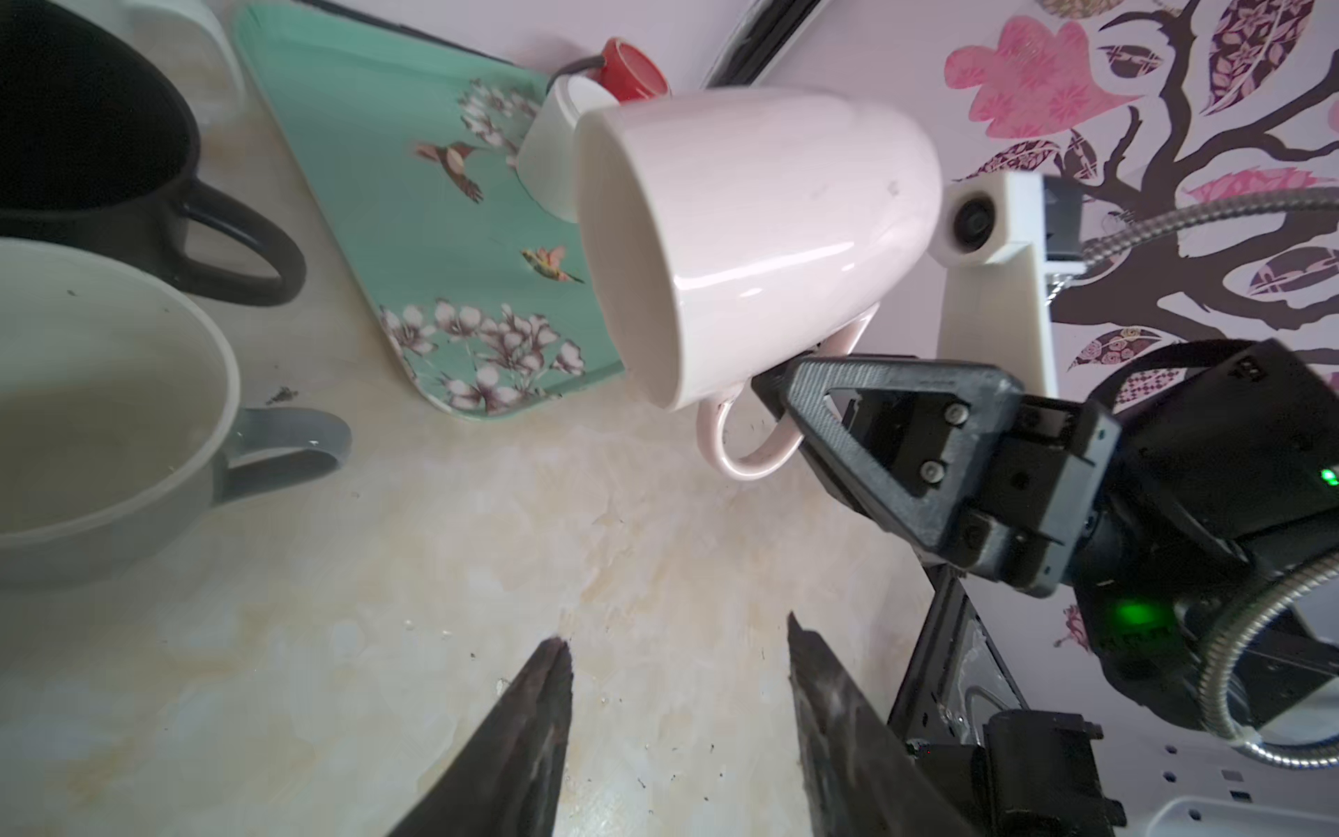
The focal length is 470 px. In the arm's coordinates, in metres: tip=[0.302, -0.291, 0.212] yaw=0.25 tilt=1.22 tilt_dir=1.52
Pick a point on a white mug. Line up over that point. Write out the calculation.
White mug: pixel (760, 201)
Spot straight below the gripper: (408, 733)
Error right in the picture ≈ -0.011 m, after correcting for the viewing angle (in raw pixels, the point is right of the landing spot)
Error up in the picture ≈ 0.085 m
Picture right, in the arm's axes = (cos(yaw), sin(yaw)) = (cos(0.25), sin(0.25)) = (0.969, 0.247)
Picture up, in the arm's axes = (-sin(yaw), cos(yaw)) = (-0.247, 0.969)
Move = error right · picture right + error up · picture up = -0.011 · (0.969, 0.247) + 0.085 · (-0.247, 0.969) = (-0.032, 0.080) m
Target = tip + move = (0.302, -0.291) + (-0.032, 0.080) = (0.270, -0.211) m
Distance to move = √((-0.032)² + 0.080²) = 0.086 m
Already lined up (within 0.02 m)? 0.086 ≥ 0.02, so no
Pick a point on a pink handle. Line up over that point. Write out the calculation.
Pink handle: pixel (783, 440)
Spot straight below the gripper: (408, 733)
Error right in the picture ≈ 0.054 m
Error up in the picture ≈ 0.073 m
Picture right, in the arm's axes = (cos(yaw), sin(yaw)) = (cos(0.25), sin(0.25)) = (0.969, 0.247)
Picture up, in the arm's axes = (-sin(yaw), cos(yaw)) = (-0.247, 0.969)
Move = error right · picture right + error up · picture up = 0.054 · (0.969, 0.247) + 0.073 · (-0.247, 0.969) = (0.034, 0.084) m
Target = tip + move = (0.302, -0.291) + (0.034, 0.084) = (0.336, -0.207) m
Distance to move = √(0.034² + 0.084²) = 0.091 m
Already lined up (within 0.02 m)? 0.091 ≥ 0.02, so no
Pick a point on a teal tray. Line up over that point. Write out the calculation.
Teal tray: pixel (402, 117)
Spot straight below the gripper: (408, 733)
Error right in the picture ≈ -0.123 m
Error up in the picture ≈ 0.362 m
Picture right, in the arm's axes = (cos(yaw), sin(yaw)) = (cos(0.25), sin(0.25)) = (0.969, 0.247)
Picture up, in the arm's axes = (-sin(yaw), cos(yaw)) = (-0.247, 0.969)
Move = error right · picture right + error up · picture up = -0.123 · (0.969, 0.247) + 0.362 · (-0.247, 0.969) = (-0.209, 0.320) m
Target = tip + move = (0.302, -0.291) + (-0.209, 0.320) = (0.093, 0.029) m
Distance to move = √((-0.209)² + 0.320²) = 0.382 m
Already lined up (within 0.02 m)? 0.382 ≥ 0.02, so no
